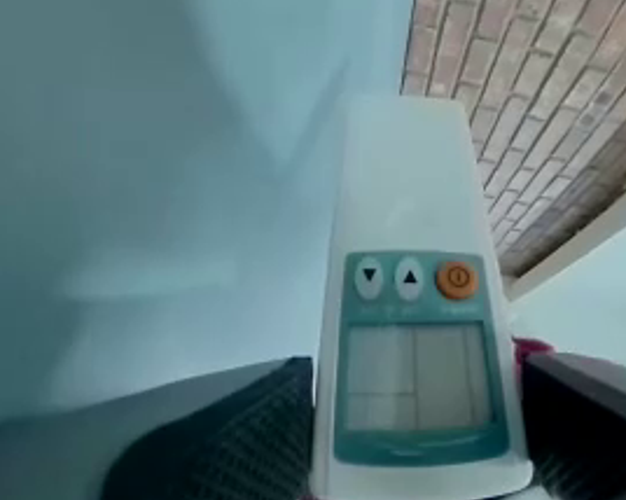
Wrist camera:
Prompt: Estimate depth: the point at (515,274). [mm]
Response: 1434 millimetres.

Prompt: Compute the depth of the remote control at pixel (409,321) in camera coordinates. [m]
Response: 0.092 metres.

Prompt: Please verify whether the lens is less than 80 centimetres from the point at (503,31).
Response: Yes.

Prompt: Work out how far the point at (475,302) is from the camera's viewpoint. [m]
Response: 0.090 metres.

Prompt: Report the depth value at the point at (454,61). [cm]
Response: 56.8 centimetres.

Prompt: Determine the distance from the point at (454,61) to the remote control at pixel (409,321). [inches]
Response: 25.6 inches.

